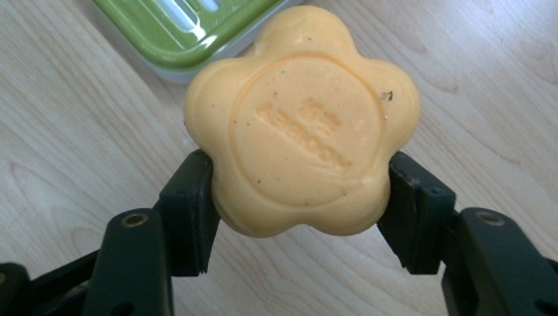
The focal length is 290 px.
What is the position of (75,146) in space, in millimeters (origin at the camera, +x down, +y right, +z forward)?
(-6, -108, 151)

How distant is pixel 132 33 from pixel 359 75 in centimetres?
10.4

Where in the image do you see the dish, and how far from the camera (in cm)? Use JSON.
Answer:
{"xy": [191, 36], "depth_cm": 15.4}

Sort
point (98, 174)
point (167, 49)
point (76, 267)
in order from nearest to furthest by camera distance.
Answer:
point (76, 267) → point (167, 49) → point (98, 174)

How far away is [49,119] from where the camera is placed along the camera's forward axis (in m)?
0.149

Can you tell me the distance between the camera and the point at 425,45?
177 millimetres

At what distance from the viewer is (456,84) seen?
177mm

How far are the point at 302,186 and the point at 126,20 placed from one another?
0.108 metres

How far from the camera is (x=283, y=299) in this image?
16.3cm

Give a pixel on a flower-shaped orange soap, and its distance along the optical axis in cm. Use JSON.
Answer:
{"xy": [303, 124], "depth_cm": 6.7}

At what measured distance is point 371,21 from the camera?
17.4cm

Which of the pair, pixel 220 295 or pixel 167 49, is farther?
pixel 220 295

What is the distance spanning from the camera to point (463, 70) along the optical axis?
0.585 feet

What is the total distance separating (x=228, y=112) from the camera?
0.068 meters

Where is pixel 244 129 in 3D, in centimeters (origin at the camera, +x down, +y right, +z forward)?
(-0.7, -0.8, 6.8)

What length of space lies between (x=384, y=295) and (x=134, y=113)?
177mm

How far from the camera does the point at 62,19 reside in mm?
153

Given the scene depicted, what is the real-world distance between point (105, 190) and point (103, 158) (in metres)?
0.017
